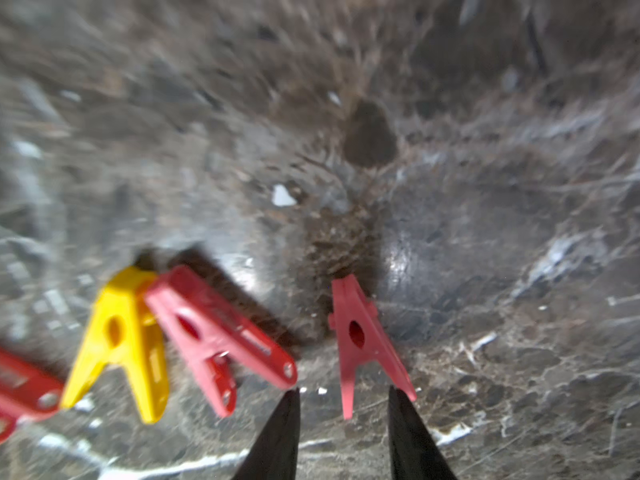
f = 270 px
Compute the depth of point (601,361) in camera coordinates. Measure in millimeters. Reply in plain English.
Seen from the camera, point (601,361) lies at a depth of 110 mm.
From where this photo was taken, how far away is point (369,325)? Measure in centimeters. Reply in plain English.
Point (369,325) sits 8.7 cm from the camera.
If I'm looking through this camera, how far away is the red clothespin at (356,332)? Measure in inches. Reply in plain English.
The red clothespin at (356,332) lies at roughly 3.6 in from the camera.
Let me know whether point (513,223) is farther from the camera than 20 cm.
nope
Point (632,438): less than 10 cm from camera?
nope
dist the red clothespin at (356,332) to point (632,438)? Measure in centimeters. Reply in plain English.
The actual distance between the red clothespin at (356,332) and point (632,438) is close to 17.7 cm.
